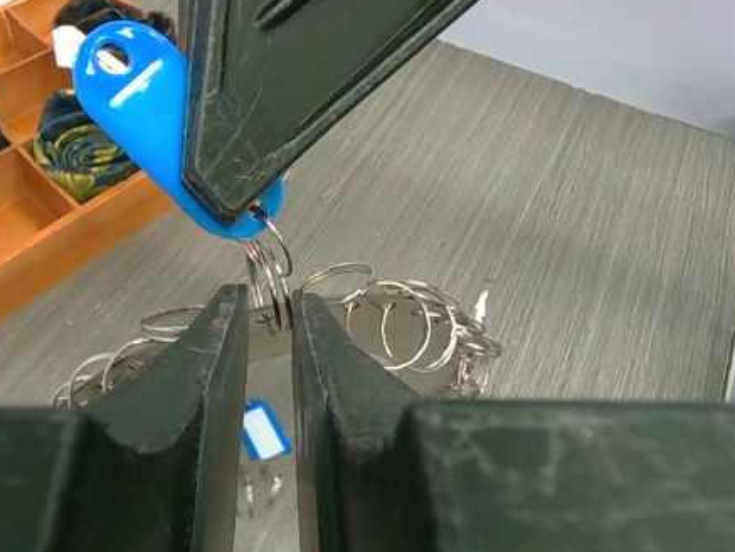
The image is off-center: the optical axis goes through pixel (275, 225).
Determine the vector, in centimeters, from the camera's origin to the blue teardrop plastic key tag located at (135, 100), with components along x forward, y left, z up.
12.0, 2.6, 2.3
